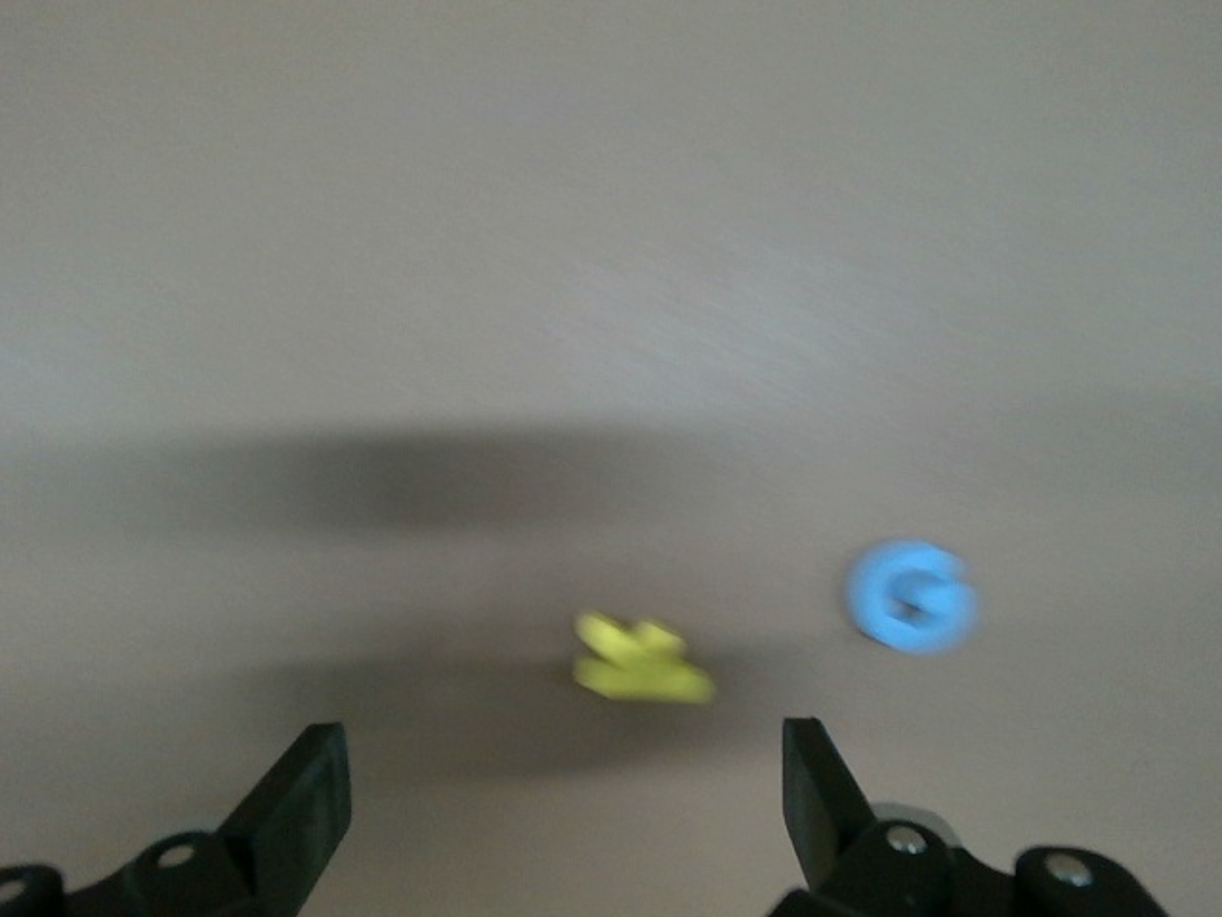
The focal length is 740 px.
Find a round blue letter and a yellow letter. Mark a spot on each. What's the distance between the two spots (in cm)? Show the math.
Round blue letter: at (913, 595), depth ≈ 22.0 cm
Yellow letter: at (642, 660), depth ≈ 21.4 cm
Difference across the image ≈ 8.3 cm
Depth difference = 22.0 − 21.4 = 0.6 cm
Distance = √(difference across the image² + depth difference²) = √(8.3² + 0.6²) = 8.3 cm
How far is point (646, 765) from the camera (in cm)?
22.4
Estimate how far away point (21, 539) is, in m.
0.211
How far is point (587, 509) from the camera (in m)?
0.217
